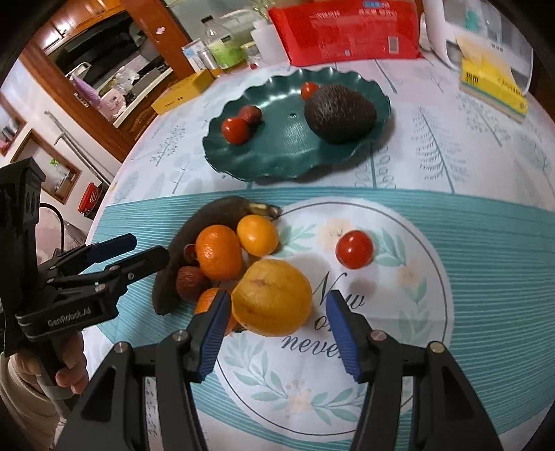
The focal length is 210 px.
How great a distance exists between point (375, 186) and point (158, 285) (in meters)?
0.22

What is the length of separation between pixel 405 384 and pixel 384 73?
0.42m

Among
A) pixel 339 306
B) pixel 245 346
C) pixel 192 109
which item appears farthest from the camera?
pixel 192 109

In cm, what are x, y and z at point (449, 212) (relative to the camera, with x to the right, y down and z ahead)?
(14.8, -2.2, 13.9)

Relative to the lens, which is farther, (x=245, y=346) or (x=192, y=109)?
(x=192, y=109)

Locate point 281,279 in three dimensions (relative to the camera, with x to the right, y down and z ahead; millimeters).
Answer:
(2, 23, 118)

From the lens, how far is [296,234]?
0.593 ft

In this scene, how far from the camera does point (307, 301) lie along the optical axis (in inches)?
4.84

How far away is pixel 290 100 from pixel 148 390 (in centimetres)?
42.5

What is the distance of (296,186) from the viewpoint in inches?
7.94

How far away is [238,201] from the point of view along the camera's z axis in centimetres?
19.1

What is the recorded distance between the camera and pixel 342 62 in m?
0.30

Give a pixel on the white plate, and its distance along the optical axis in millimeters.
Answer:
[399, 306], 129 millimeters

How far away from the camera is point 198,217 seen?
186 millimetres

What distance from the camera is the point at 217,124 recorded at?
0.27 metres

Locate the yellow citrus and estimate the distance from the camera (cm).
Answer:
(272, 298), 11.4 cm

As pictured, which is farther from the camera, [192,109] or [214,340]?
[192,109]

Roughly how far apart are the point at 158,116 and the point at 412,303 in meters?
0.74

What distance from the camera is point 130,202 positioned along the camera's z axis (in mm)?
320
